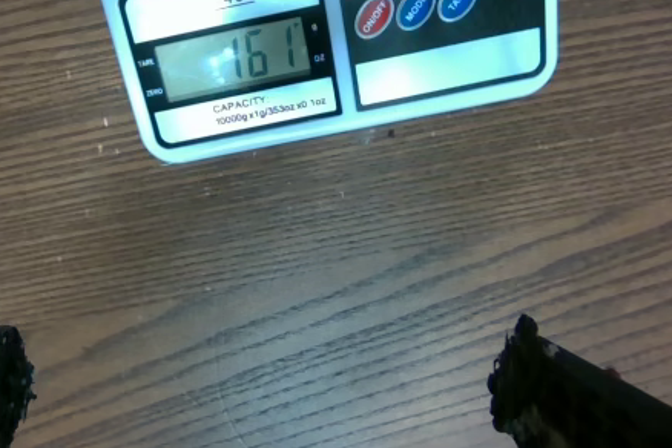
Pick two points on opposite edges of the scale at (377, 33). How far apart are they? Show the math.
Actual size ≈ 15.5 cm
Opposite edges: (111, 33), (557, 33)
Size in pixels = 557 − 111 = 446 px
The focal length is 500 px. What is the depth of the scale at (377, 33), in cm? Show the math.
Distance = focal length × actual size ÷ size in pixels = 500 × 15.5 ÷ 446 = 17.4 cm
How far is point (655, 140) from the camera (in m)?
0.20
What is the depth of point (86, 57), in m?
0.19
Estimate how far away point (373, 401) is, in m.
0.22
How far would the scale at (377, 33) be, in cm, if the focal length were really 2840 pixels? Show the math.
Distance = focal length × actual size ÷ size in pixels = 2840 × 15.5 ÷ 446 = 98.7 cm
